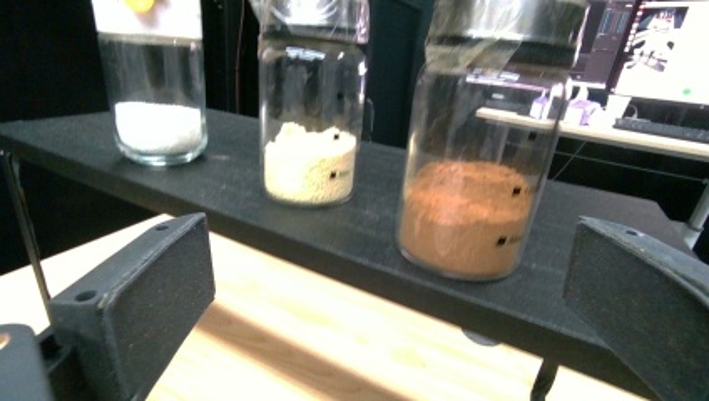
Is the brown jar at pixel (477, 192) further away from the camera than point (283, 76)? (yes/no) no
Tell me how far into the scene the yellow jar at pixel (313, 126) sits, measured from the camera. roughly 18.8 cm
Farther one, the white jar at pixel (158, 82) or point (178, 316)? the white jar at pixel (158, 82)
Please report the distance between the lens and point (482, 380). roughly 37.0 cm
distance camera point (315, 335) roughly 40.9 cm
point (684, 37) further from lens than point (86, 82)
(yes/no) yes
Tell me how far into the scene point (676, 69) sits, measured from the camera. roughly 134.5 cm
